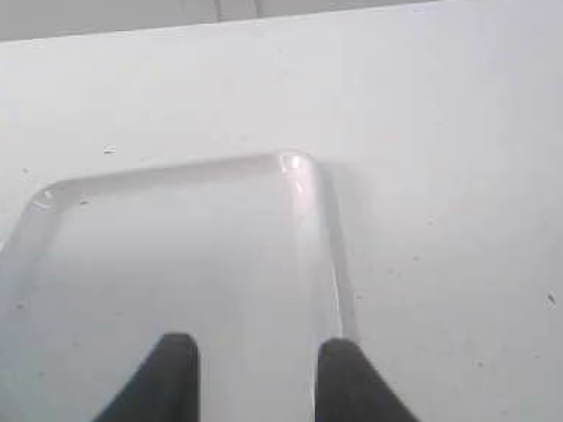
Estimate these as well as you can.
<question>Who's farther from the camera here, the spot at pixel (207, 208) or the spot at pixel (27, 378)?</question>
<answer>spot at pixel (207, 208)</answer>
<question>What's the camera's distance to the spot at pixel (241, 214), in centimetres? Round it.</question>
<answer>46</answer>
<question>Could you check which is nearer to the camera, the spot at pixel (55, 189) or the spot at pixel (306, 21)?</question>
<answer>spot at pixel (55, 189)</answer>
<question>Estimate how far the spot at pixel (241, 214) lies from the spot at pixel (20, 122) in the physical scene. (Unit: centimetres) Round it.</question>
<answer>26</answer>
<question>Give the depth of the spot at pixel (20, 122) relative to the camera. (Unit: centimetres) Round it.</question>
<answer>61</answer>
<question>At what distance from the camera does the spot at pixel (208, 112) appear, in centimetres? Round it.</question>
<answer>58</answer>
